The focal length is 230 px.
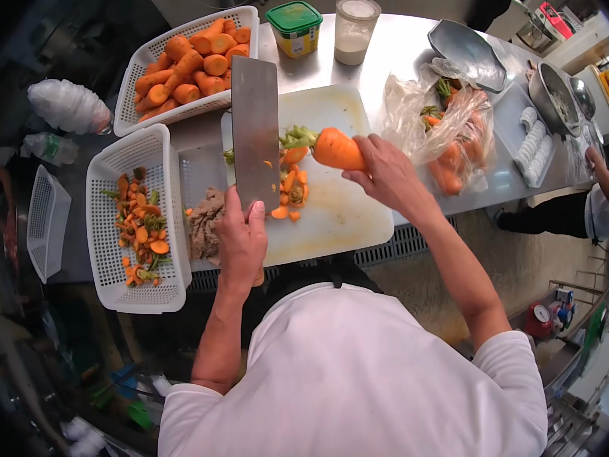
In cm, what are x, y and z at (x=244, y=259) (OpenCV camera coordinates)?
(-7.6, 3.8, 28.7)

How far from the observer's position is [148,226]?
0.496m

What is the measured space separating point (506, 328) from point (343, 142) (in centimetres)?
38.8

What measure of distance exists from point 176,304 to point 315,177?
41.4cm

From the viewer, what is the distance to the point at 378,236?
49.0 cm

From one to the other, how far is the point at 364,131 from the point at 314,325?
41.7 centimetres

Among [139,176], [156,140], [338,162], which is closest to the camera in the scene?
[338,162]

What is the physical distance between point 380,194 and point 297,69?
476 mm

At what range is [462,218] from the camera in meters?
1.379

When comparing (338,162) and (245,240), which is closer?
(245,240)

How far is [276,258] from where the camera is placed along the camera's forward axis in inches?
19.58

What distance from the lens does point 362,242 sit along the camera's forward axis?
49.2 cm

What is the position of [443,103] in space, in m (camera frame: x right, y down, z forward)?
(0.390, -0.357, 0.509)

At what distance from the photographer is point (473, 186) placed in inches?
17.75

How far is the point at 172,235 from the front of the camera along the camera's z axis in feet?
1.421

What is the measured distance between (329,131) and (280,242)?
0.259 m

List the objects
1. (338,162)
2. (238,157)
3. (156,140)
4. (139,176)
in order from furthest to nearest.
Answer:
1. (139,176)
2. (156,140)
3. (338,162)
4. (238,157)

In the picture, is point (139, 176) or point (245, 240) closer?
point (245, 240)

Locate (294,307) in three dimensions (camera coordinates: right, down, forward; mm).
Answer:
(-17, 134, 382)

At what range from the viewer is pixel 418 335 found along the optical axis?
0.929 feet

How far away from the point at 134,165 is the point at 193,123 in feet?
0.762

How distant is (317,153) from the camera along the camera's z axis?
34.1 centimetres
